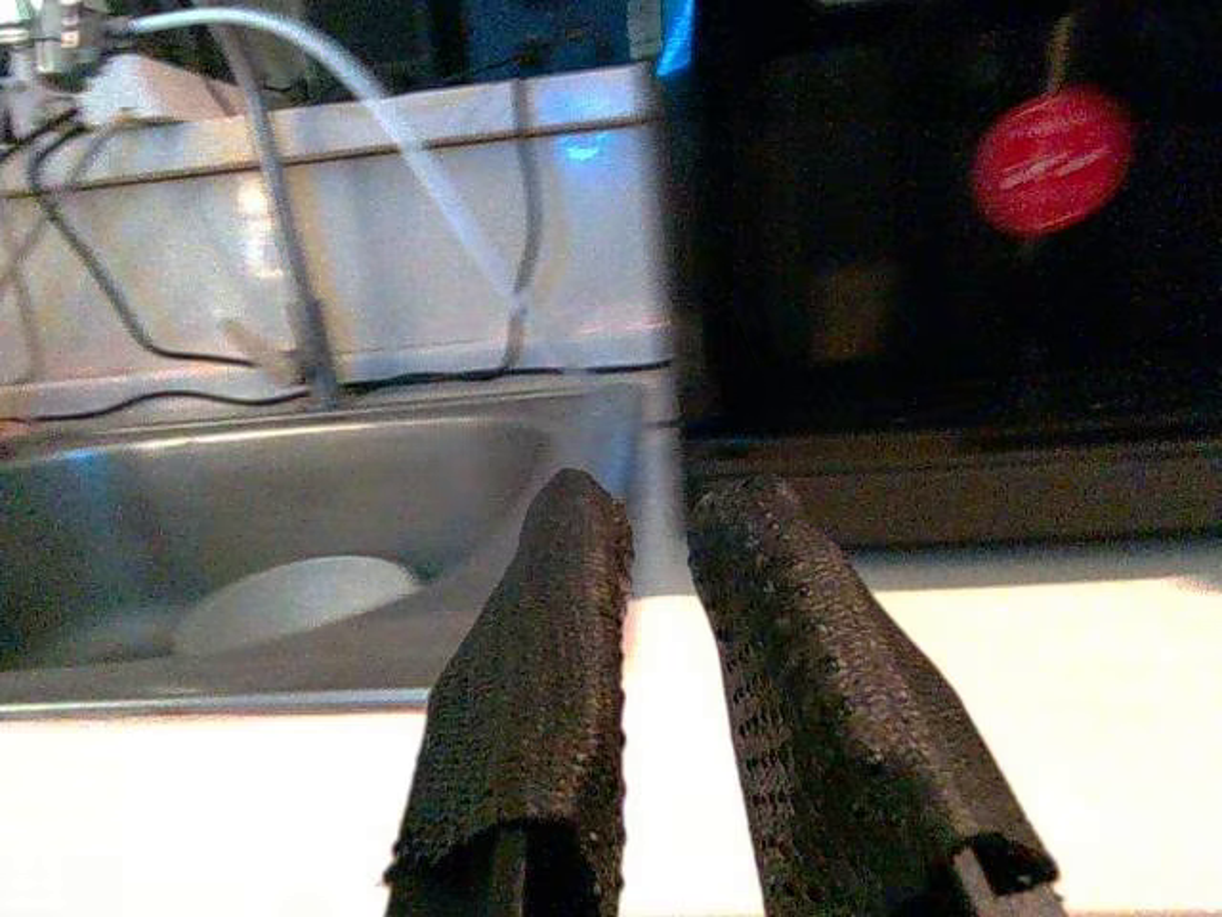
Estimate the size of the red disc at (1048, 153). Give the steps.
Actual size: about 5.3 cm
Edges: (1023, 102), (1082, 220)
Size in pixels = sqrt((1082 - 1023)^2 + (220 - 102)^2) = 132 px
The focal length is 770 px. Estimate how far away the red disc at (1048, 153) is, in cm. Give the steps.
Depth = focal length * actual size / size in pixels = 770 * 5.3 / 132 = 30.9 cm
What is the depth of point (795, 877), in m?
0.066
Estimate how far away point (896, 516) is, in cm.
27.8
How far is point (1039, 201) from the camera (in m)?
0.304
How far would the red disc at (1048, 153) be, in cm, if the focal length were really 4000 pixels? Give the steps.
Depth = focal length * actual size / size in pixels = 4000 * 5.3 / 132 = 160.6 cm
